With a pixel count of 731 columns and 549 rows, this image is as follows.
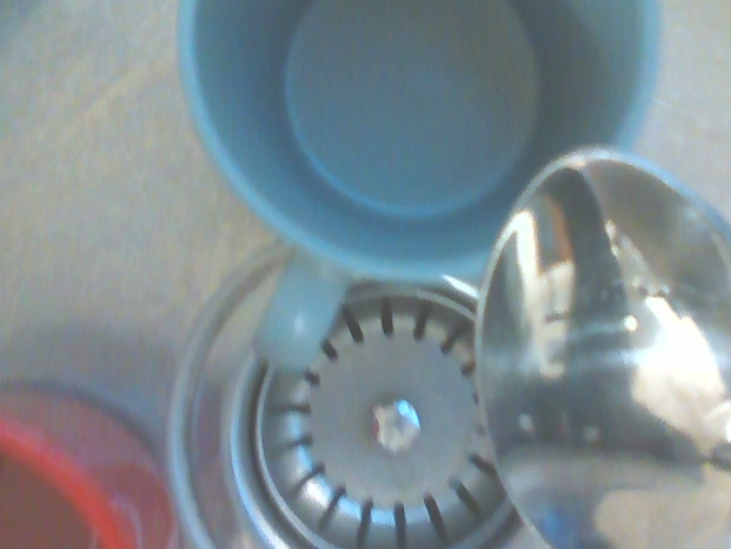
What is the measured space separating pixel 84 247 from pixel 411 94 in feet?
0.329

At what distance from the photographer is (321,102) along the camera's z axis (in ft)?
0.878

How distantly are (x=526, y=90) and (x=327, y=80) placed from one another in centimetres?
5.3

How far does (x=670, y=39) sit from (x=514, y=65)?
0.045 metres

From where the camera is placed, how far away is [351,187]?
0.268 m

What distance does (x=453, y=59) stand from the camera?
26.7 cm

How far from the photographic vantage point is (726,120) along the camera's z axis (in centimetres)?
27.2

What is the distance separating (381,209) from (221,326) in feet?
0.188

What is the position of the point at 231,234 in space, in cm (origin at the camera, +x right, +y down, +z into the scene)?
(-3.8, -1.1, 28.5)

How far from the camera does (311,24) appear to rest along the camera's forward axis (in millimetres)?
267

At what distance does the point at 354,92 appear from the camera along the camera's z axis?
10.53 inches

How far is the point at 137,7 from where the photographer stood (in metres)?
0.283

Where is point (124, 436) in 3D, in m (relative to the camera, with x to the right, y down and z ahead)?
(-0.066, 0.044, 0.280)

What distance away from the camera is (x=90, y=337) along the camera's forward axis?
0.287 m
